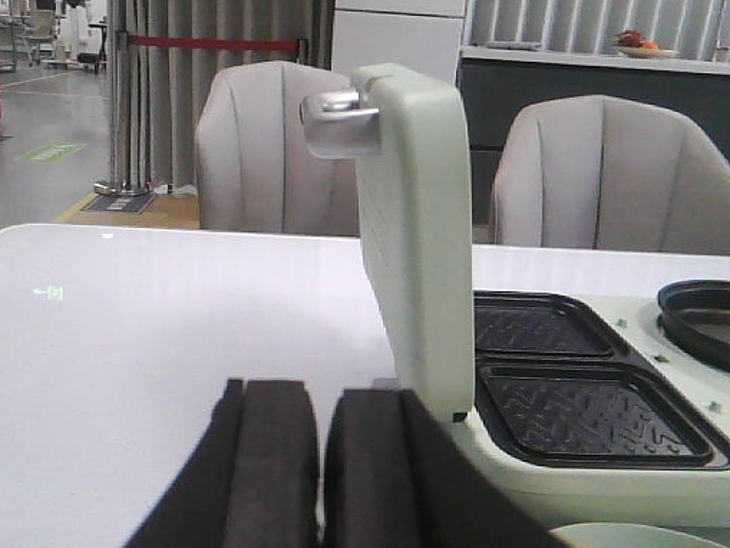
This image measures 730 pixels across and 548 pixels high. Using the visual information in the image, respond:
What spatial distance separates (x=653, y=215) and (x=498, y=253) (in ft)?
2.054

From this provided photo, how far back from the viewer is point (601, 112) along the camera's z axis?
1431 mm

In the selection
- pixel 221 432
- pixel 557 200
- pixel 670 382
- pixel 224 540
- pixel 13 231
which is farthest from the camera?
pixel 557 200

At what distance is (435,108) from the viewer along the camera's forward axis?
1.019 feet

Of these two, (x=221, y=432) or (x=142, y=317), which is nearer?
(x=221, y=432)

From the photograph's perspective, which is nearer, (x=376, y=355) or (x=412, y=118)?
(x=412, y=118)

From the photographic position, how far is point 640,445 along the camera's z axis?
0.405 metres

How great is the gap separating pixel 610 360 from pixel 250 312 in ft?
1.084

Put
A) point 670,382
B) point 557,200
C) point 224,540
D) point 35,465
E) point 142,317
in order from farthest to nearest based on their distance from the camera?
point 557,200, point 142,317, point 670,382, point 35,465, point 224,540

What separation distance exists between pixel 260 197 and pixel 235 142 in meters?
0.149

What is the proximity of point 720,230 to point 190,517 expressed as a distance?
4.654ft

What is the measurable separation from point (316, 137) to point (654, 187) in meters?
1.191

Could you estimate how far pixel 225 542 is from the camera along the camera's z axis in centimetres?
7.6

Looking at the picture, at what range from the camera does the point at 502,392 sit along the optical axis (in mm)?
444

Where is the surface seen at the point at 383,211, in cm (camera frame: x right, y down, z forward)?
(1.0, -3.3, 37.2)

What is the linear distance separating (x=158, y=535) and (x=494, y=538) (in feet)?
0.118

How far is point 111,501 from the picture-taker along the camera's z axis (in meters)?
0.402

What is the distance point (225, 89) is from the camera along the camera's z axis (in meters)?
1.643

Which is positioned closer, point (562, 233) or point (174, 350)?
point (174, 350)

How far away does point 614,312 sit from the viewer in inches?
22.79

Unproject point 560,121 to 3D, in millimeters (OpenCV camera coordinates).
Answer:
(380, -299, 1400)

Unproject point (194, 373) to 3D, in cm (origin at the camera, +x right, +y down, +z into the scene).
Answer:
(-13.4, 7.8, 54.8)

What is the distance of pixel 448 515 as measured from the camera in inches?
3.13
